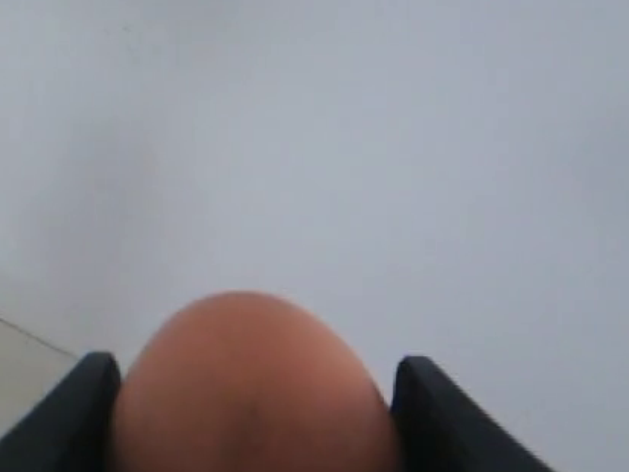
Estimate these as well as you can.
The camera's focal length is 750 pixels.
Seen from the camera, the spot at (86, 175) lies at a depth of 48.5 centimeters.
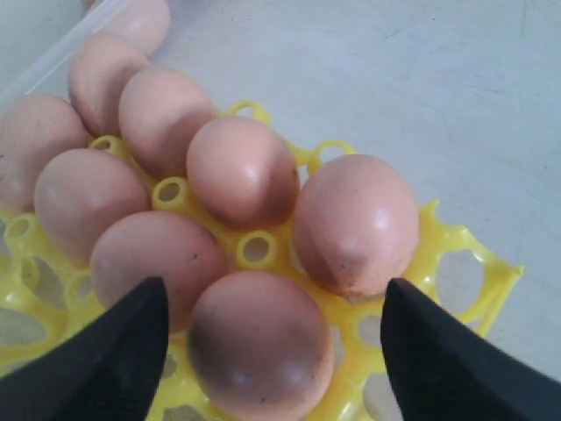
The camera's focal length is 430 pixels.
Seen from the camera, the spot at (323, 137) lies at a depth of 23.7 centimeters.
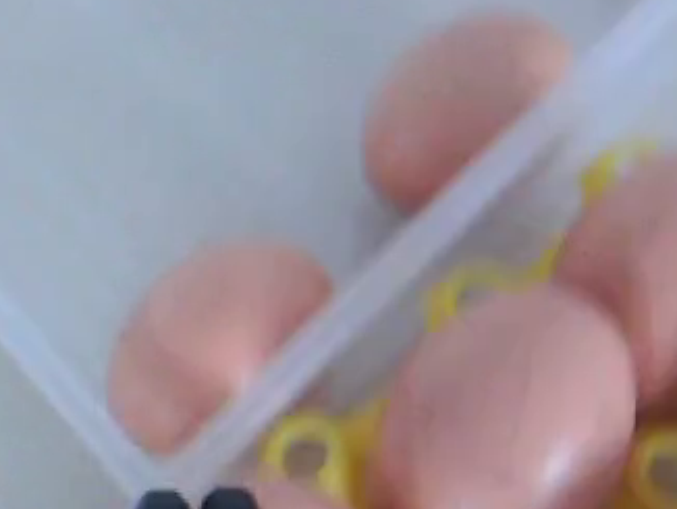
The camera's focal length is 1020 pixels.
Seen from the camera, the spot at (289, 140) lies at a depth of 29.8 centimeters.
